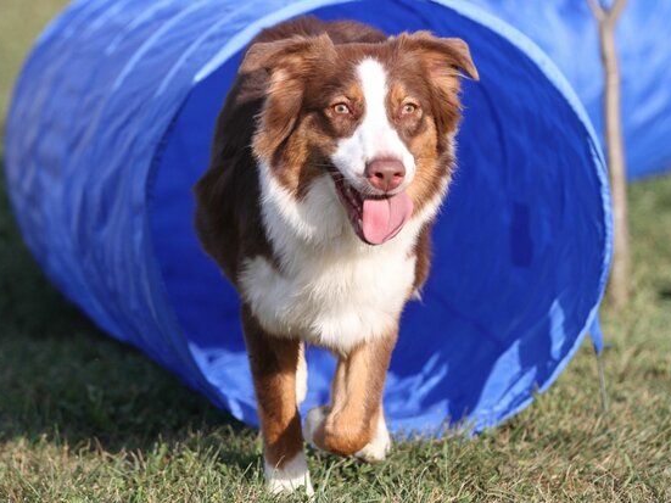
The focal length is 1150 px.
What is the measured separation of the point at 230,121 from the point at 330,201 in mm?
997

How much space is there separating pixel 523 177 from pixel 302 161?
83.1 inches

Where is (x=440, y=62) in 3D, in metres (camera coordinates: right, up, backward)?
(0.40, 0.73, -4.44)

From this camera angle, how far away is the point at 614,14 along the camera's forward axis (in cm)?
707

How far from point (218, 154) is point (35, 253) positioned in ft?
10.1

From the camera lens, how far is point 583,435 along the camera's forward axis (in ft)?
16.7

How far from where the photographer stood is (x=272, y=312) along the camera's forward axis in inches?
179

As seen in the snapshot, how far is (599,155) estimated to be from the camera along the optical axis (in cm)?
492

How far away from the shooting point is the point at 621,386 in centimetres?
584

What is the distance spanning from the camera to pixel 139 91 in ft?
19.1

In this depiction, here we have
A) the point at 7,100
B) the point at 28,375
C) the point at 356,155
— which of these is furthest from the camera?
the point at 7,100

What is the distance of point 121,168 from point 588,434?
8.34 ft

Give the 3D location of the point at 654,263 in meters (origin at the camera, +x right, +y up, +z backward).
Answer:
(2.28, -0.09, -8.20)

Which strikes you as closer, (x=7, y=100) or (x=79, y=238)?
(x=79, y=238)

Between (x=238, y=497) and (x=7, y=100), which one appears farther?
(x=7, y=100)

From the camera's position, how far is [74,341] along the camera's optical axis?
7.14m

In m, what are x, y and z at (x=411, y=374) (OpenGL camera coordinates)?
(0.39, -0.64, -5.96)

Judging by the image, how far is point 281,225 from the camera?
4.41 meters

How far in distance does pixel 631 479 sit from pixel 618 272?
2765 millimetres

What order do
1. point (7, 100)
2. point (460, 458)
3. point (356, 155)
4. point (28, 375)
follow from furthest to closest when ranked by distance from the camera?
point (7, 100) > point (28, 375) > point (460, 458) > point (356, 155)

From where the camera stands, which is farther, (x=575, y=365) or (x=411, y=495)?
(x=575, y=365)

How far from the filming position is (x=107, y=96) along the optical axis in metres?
6.22

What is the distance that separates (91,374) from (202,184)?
1.57m
